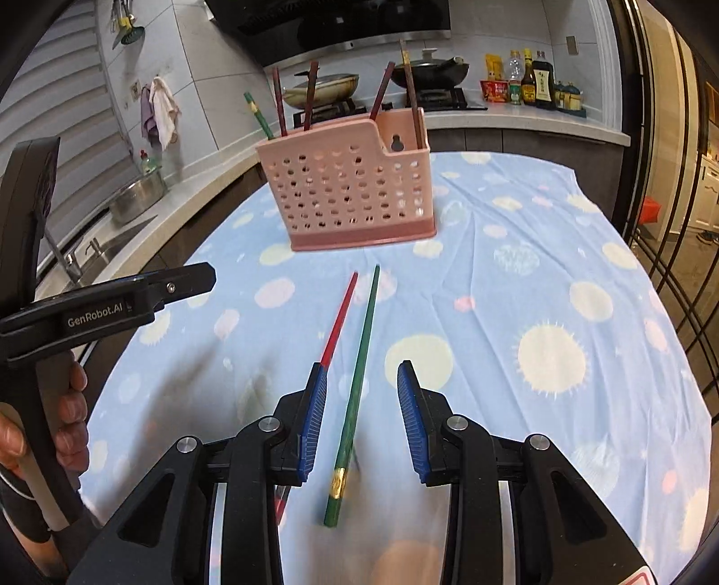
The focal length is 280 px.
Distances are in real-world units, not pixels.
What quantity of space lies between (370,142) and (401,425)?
0.24m

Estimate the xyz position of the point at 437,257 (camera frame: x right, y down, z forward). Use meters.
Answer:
(0.080, -0.047, 0.282)

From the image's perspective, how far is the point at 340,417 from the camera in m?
0.18

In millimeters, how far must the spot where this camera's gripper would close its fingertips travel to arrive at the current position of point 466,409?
85

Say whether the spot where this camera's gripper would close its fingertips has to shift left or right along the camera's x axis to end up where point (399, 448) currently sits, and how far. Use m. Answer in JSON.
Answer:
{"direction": "right", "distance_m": 0.023}

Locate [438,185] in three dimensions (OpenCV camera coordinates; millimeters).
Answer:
(124, -187, 408)

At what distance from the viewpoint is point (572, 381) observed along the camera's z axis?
0.15 meters

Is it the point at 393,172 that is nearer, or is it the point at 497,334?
the point at 497,334

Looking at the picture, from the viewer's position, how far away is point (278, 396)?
20.3 centimetres

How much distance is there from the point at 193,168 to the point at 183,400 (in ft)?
3.21

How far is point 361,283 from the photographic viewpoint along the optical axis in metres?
0.28

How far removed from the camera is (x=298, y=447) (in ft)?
0.23

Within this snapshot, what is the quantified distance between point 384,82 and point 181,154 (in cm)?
96.3

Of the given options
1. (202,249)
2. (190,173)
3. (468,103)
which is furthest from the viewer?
(190,173)

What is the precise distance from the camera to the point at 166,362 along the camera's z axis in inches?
9.96

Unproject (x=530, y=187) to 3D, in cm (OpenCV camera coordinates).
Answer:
(27.5, -18.6, 36.5)

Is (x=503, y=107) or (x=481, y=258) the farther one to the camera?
(x=503, y=107)

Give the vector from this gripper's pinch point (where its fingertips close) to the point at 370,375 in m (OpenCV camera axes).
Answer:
(0.006, 0.017, 0.072)

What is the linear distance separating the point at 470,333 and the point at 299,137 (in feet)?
0.79

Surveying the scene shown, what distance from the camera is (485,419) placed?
0.518 feet

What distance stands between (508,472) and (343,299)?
0.709ft

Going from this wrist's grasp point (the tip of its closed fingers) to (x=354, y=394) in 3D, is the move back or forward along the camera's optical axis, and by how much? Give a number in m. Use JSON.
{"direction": "forward", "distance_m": 0.063}

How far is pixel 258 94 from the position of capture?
967 millimetres

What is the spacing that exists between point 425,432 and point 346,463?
0.344ft

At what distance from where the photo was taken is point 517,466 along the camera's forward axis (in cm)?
6.1

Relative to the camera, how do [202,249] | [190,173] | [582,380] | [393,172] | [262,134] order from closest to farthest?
[582,380]
[393,172]
[202,249]
[190,173]
[262,134]

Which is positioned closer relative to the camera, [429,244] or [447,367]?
[447,367]
